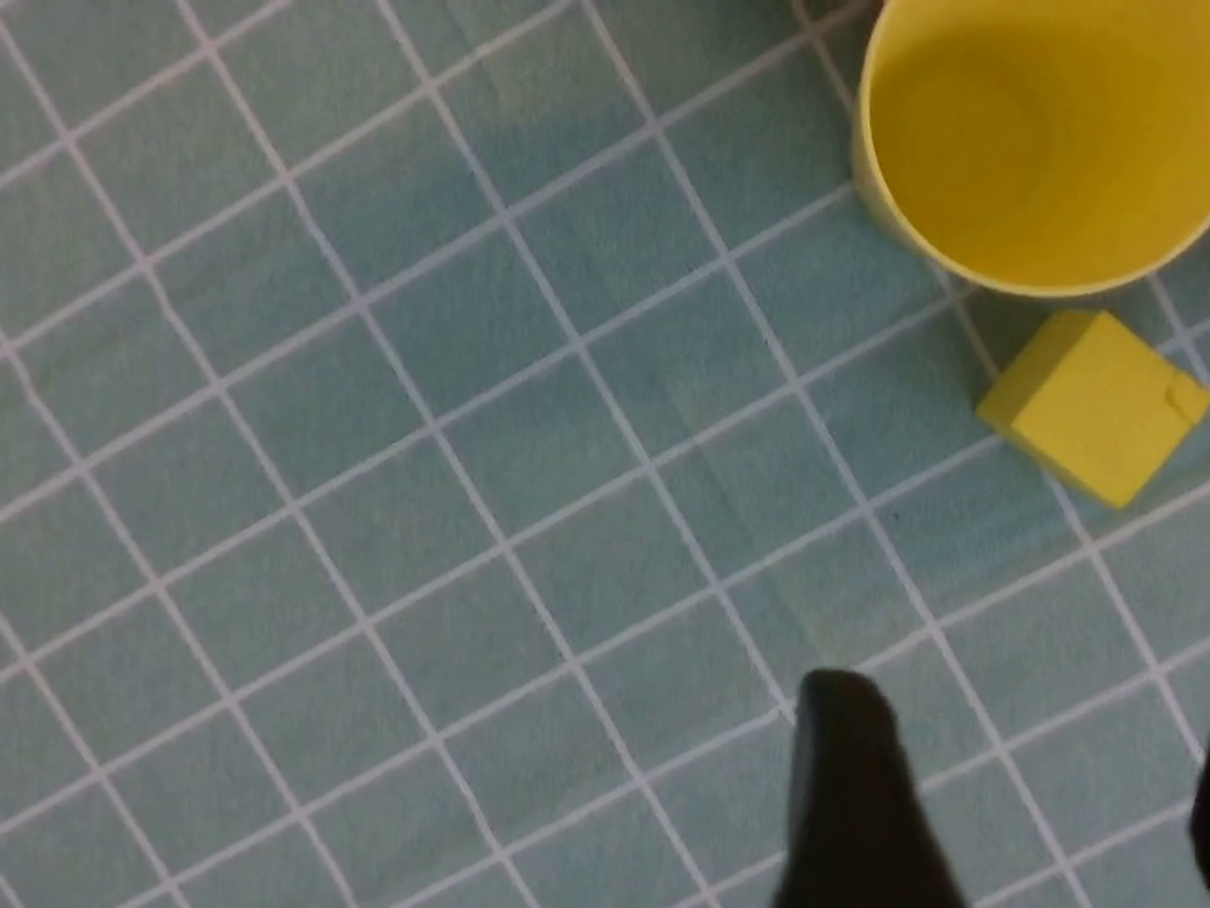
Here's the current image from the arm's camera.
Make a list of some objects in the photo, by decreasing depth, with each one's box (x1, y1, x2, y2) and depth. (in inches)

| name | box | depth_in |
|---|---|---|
| yellow cup | [853, 0, 1210, 297] | 12.0 |
| yellow cube | [977, 310, 1210, 507] | 10.9 |

